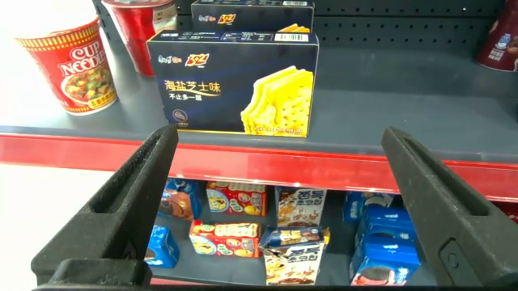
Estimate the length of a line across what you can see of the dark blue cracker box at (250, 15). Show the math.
True size ≈ 16.8 cm
Opposite edges: (192, 15), (312, 16)
Apparent size = √((312 - 192)² + (16 - 15)²) = 120 px
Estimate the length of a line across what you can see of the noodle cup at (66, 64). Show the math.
True size ≈ 10.9 cm
Opposite edges: (58, 31), (79, 114)
Apparent size = √((79 - 58)² + (114 - 31)²) = 86 px
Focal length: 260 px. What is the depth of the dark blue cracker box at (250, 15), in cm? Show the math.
Depth = focal length × true size / apparent size = 260 × 16.8 / 120 = 36.4 cm
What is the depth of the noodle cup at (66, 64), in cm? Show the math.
Depth = focal length × true size / apparent size = 260 × 10.9 / 86 = 33.0 cm
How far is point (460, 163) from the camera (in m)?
0.278
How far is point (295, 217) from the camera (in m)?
0.654
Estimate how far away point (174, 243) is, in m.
0.645
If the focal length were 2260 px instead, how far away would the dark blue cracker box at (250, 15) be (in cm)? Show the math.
Depth = focal length × true size / apparent size = 2260 × 16.8 / 120 = 316.4 cm
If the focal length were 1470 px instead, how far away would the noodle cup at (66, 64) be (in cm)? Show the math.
Depth = focal length × true size / apparent size = 1470 × 10.9 / 86 = 186.3 cm
